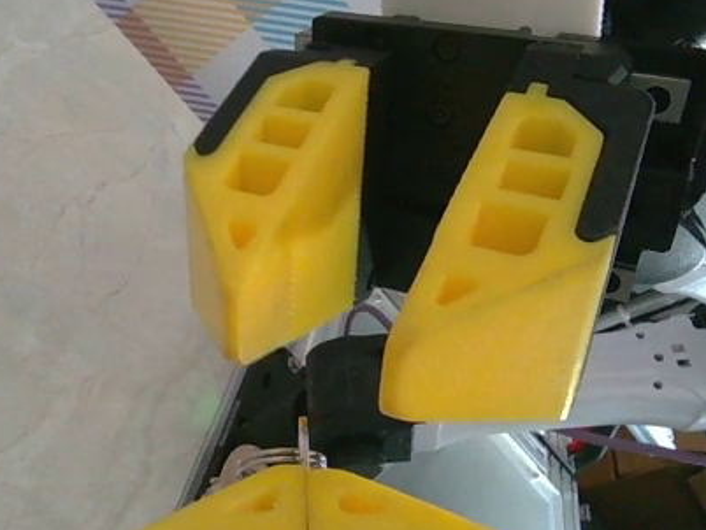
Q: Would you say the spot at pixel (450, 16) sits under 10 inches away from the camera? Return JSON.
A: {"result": true}
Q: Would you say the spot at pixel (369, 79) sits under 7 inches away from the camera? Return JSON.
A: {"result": true}
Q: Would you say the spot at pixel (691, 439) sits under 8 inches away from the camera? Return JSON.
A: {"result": false}
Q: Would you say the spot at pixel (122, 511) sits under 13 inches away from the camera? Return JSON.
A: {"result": false}
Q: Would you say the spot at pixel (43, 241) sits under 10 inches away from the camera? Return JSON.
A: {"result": false}
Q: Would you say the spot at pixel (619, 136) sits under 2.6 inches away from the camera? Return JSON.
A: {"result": false}
